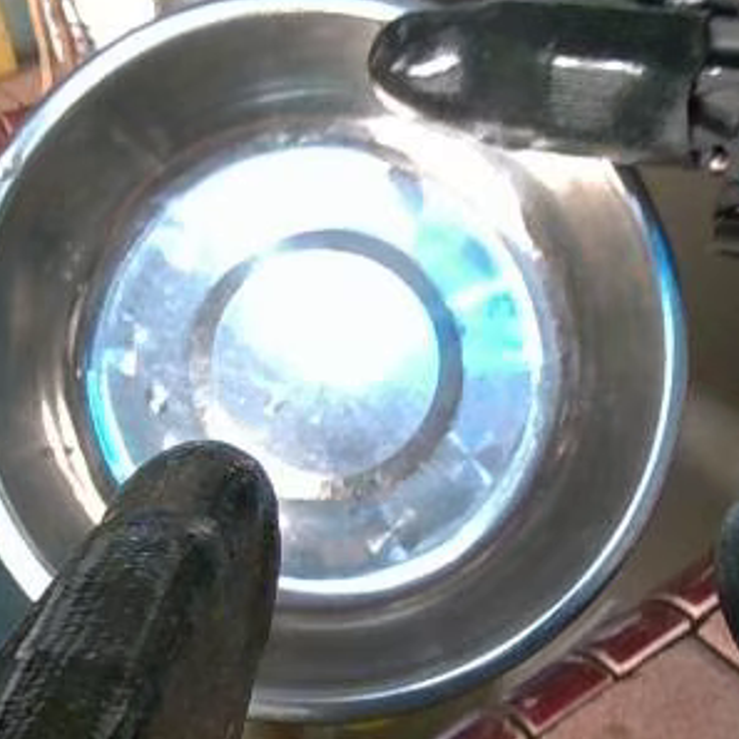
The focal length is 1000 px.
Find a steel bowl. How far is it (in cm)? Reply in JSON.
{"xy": [227, 252], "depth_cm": 23.2}
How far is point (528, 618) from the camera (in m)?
0.203
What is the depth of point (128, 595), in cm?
7.0
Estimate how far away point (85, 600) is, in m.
0.070
